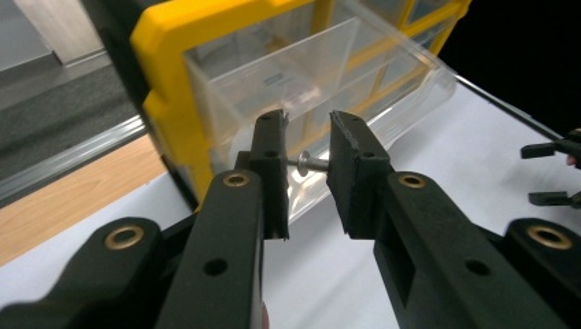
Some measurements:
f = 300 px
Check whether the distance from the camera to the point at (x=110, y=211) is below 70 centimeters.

yes

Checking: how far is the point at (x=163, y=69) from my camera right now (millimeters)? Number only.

148

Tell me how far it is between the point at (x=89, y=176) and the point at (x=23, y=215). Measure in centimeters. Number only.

9.6

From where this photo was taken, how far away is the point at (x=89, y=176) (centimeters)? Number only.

46.6

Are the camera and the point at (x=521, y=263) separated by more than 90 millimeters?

no

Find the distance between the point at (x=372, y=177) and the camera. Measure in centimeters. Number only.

8.7

